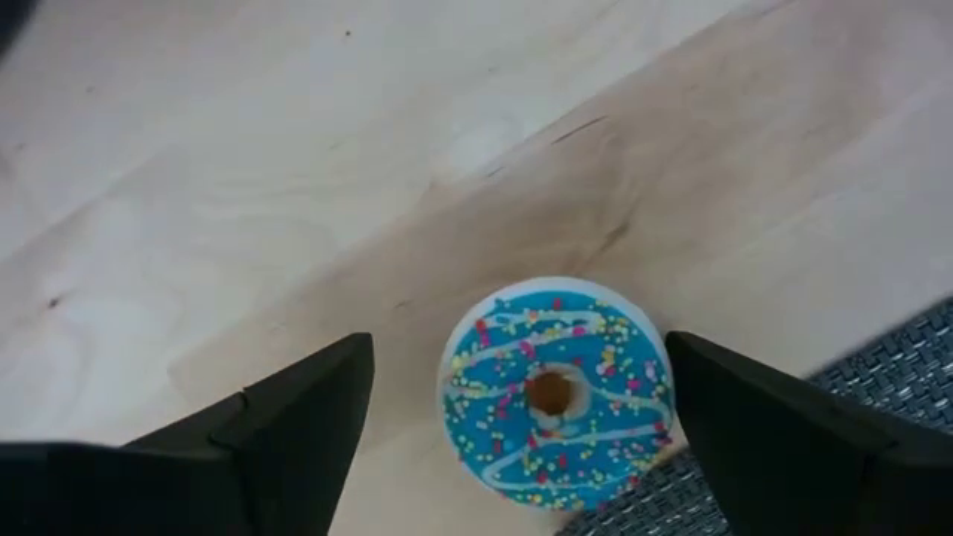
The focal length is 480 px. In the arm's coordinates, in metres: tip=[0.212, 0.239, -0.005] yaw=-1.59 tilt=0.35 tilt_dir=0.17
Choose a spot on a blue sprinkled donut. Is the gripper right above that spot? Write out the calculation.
Blue sprinkled donut: at (563, 459)
Where the gripper would land: (524, 357)
Offset right in the image ~ 0.007 m
Offset up in the image ~ -0.016 m
Image right, in the arm's axes = (cos(yaw), sin(yaw)) = (cos(-1.59), sin(-1.59)) = (-0.019, -1.000)
Image up, in the arm's axes = (-sin(yaw), cos(yaw)) = (1.000, -0.019)
Move = offset right * image right + offset up * image up = 0.007 * (-0.019, -1.000) + (-0.016) * (1.000, -0.019) = (-0.016, -0.007) m
New position = tip + move = (0.212, 0.239) + (-0.016, -0.007) = (0.196, 0.232) m
Distance to move = sqrt((-0.016)**2 + (-0.007)**2) = 0.017 m
Lined up (within 0.02 m)? 0.017 < 0.02, so yes
